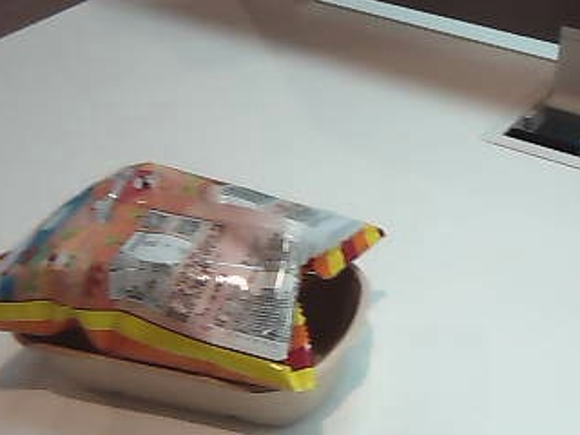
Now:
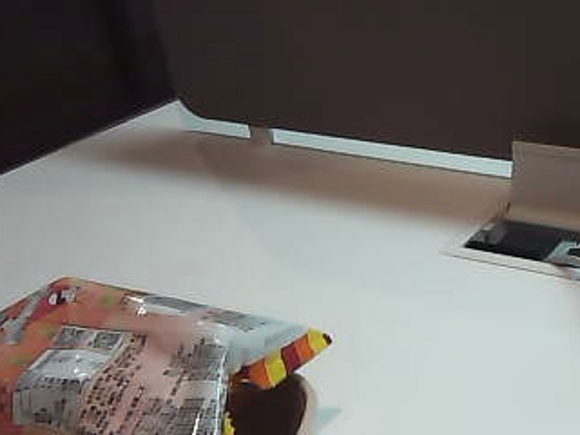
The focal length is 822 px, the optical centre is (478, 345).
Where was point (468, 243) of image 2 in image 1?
[509, 131]
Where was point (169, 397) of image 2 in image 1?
[247, 285]
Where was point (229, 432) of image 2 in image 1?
[300, 320]
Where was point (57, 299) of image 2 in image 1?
[141, 184]
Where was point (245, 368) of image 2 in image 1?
[311, 261]
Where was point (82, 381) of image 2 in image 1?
[170, 265]
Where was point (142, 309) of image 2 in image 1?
[219, 199]
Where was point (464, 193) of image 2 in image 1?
[507, 74]
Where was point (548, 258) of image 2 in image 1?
out of view
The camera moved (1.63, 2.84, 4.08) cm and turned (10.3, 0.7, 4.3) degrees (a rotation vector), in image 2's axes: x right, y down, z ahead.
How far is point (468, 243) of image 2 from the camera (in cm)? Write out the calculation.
Match in image 1: (509, 131)
Lens distortion: small
Corrected for the turn = (509, 131) rotated by (-10.3, -0.7, -4.3) degrees = (488, 282)
Parallax in y = 282 - 243 = 39 px
Pixels from centre = 282 - 345 = -63 px
Depth = (focal length × move down - pixels from centre × move ahead) / parallax = (822 × 2.84 - (-63) × 4.08) / 39 = (2334.48 - (-257.04)) / 39 = 2591.52 / 39 = 66.4 cm
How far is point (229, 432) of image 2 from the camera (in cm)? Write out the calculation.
Match in image 1: (300, 320)
Lens distortion: small
Corrected for the turn = (300, 320) rotated by (-10.3, -0.7, -4.3) degrees = (291, 483)
Parallax in x = 291 - 229 = 62 px
Pixels from centre = 291 - 478 = -187 px
Depth = (focal length × move right - pixels from centre × move ahead) / parallax = (822 × 1.63 - (-187) × 4.08) / 62 = (1339.86 - (-762.96)) / 62 = 2102.82 / 62 = 33.9 cm
